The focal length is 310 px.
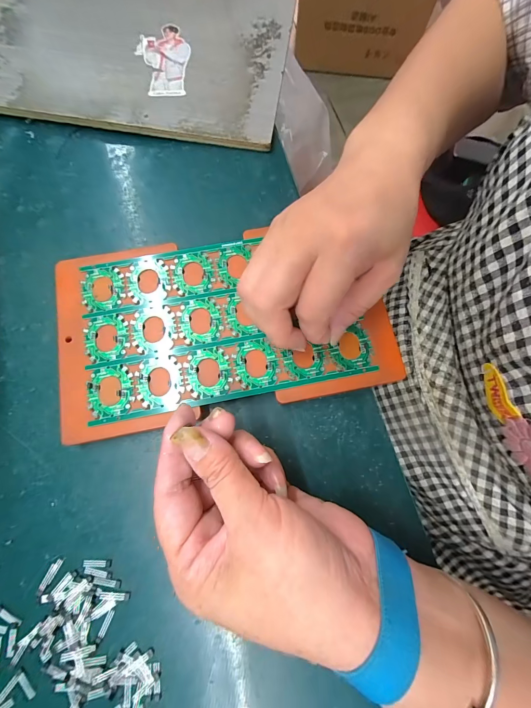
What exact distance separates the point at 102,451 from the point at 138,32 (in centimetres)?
39.0

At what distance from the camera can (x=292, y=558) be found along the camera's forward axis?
0.118 meters

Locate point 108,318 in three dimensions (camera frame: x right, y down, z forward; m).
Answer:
(-0.115, -0.026, 0.224)

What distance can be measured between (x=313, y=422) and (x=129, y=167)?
0.896 feet

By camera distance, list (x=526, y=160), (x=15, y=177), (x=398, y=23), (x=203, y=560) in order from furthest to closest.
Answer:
(x=398, y=23) > (x=15, y=177) > (x=526, y=160) > (x=203, y=560)

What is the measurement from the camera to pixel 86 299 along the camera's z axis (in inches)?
8.96

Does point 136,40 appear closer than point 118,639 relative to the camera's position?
No

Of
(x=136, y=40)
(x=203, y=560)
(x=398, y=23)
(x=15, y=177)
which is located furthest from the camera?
(x=398, y=23)

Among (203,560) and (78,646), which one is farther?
(78,646)

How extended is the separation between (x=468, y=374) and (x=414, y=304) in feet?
0.290

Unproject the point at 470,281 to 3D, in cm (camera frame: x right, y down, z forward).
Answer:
(13.5, -4.8, 20.3)

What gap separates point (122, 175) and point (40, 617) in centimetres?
33.3

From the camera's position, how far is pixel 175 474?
0.146 m

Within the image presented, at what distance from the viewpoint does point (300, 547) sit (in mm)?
120

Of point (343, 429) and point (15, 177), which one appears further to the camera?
point (15, 177)

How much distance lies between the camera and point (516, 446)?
18.1 centimetres

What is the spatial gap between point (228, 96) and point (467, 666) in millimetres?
415

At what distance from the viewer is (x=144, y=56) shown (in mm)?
293

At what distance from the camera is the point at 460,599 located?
149 millimetres

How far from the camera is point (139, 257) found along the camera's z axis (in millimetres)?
236

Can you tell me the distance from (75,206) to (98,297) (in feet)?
0.332

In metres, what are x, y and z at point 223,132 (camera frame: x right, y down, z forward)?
(-0.038, -0.198, 0.275)

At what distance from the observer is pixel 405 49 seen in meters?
1.188
